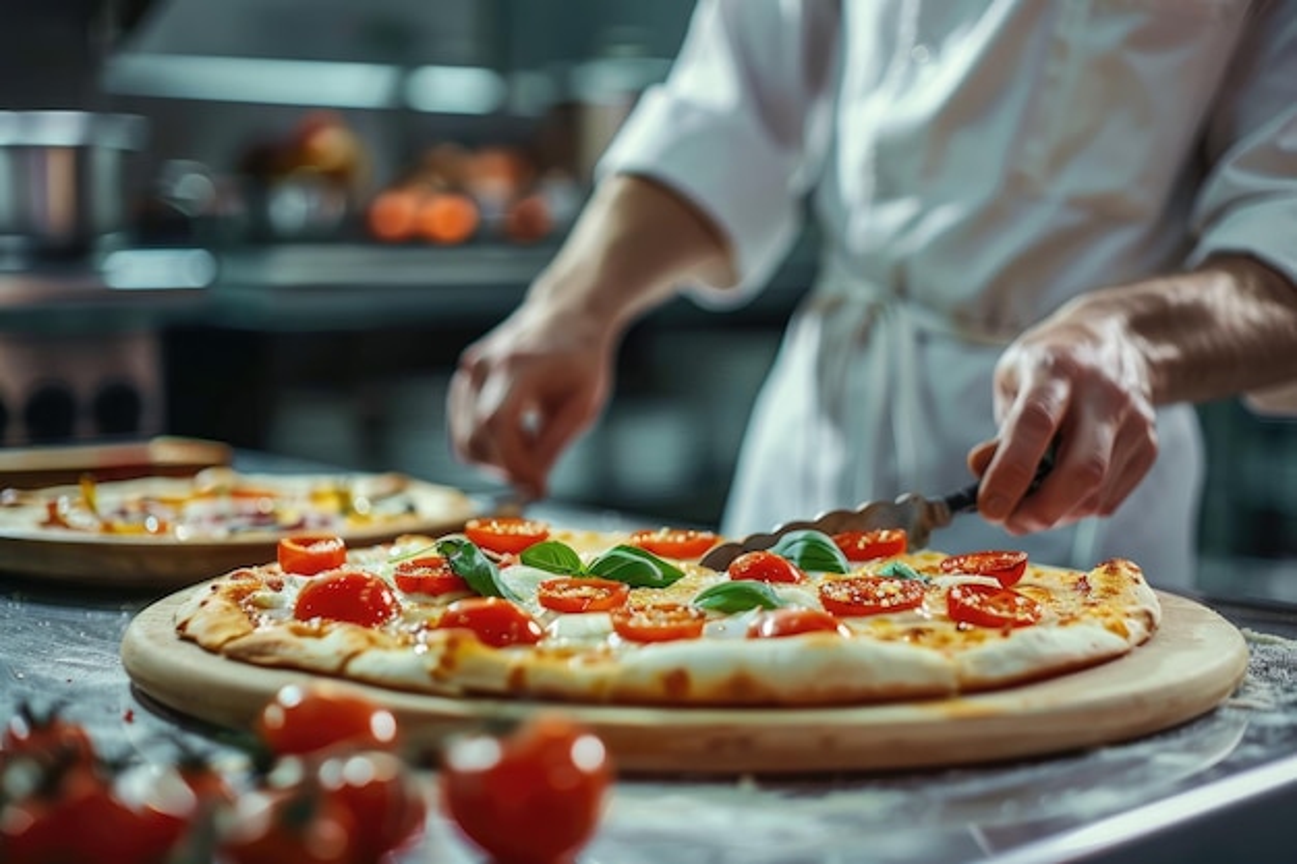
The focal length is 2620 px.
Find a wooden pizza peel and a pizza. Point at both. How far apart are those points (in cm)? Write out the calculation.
Wooden pizza peel: pixel (777, 734), depth ≈ 81.7 cm
Pizza: pixel (664, 618), depth ≈ 90.7 cm
Offset across the image ≈ 4.6 cm
Depth offset = 90.7 - 81.7 = 9.0 cm
Total distance = √(offset across the image² + depth offset²) = √(4.6² + 9.0²) = 10.1 cm
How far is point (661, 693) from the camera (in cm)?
83.9
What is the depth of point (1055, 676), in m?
0.888
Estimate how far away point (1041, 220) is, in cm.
134.2
